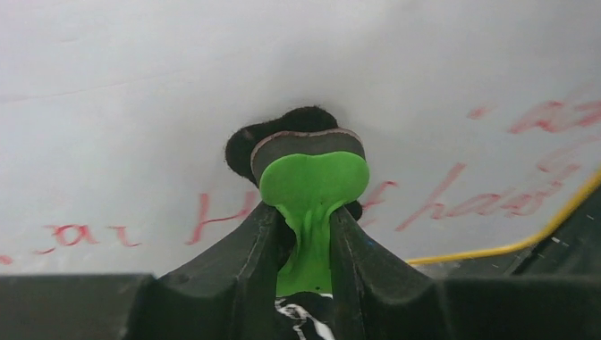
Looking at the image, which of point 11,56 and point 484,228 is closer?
point 11,56

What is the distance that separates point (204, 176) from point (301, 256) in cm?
4.7

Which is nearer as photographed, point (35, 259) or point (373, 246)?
point (373, 246)

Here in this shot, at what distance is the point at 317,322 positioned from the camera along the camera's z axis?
0.819 ft

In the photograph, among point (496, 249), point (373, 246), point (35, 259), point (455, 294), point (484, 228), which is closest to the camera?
point (455, 294)

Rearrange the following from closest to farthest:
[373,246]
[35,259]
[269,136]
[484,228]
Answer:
1. [373,246]
2. [269,136]
3. [35,259]
4. [484,228]

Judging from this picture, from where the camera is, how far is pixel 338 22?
10.7 centimetres

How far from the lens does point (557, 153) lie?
0.163m

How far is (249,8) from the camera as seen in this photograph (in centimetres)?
10.1

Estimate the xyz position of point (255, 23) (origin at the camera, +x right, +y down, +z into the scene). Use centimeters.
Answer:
(-1.2, -4.0, 10.5)

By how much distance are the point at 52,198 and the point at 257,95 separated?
90 millimetres

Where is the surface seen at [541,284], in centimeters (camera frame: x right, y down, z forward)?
(2.1, 1.0, 3.3)

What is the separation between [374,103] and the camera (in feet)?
0.424

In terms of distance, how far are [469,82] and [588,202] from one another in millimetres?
188

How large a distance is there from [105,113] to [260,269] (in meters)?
0.069

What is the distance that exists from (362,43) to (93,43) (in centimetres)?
7.3

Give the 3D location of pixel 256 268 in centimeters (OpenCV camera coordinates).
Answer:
(-1.0, 2.2, 8.7)

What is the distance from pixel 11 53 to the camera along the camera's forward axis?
10.1cm

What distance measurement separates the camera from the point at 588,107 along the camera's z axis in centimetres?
14.2

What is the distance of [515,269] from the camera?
0.815 feet

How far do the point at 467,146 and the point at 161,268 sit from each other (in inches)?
6.06

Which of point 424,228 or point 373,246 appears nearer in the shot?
point 373,246

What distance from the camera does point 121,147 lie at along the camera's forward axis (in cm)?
12.9
